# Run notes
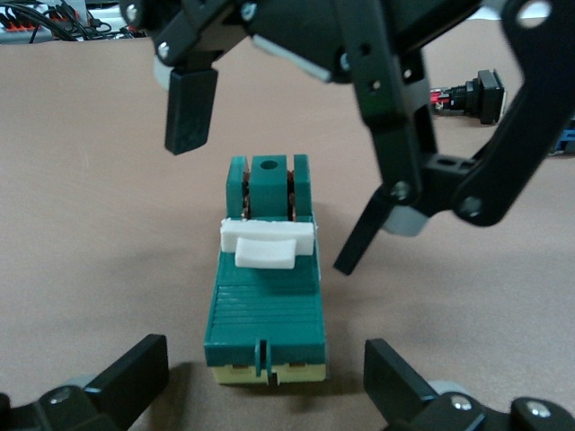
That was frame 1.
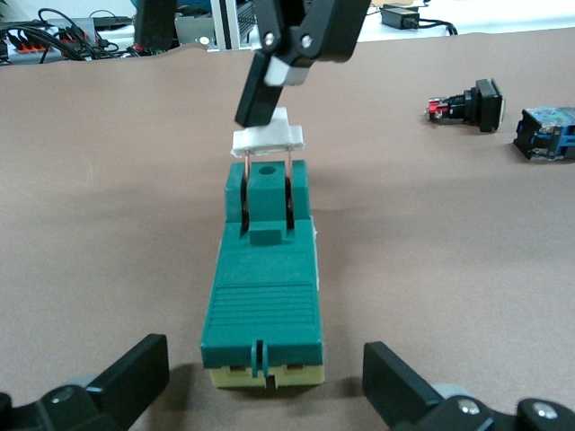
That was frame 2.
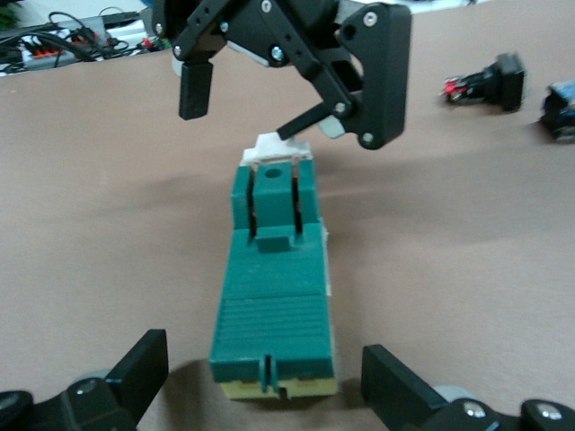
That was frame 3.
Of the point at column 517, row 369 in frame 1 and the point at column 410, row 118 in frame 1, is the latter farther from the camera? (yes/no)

No

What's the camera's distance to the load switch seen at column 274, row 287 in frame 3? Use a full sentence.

In camera coordinates, the load switch seen at column 274, row 287 in frame 3 has a depth of 14.1 cm.

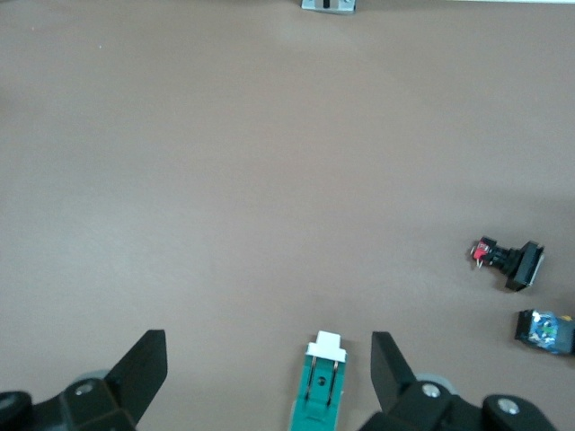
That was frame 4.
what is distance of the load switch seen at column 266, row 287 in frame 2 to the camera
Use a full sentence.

The distance from the camera to the load switch seen at column 266, row 287 in frame 2 is 14.0 cm.

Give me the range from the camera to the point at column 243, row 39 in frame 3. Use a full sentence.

The point at column 243, row 39 in frame 3 sits 18.6 cm from the camera.

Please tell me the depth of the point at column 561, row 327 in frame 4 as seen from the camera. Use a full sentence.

From the lens, the point at column 561, row 327 in frame 4 is about 36.4 cm away.

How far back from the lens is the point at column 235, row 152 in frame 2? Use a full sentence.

The point at column 235, row 152 in frame 2 appears at a camera distance of 19.9 cm.

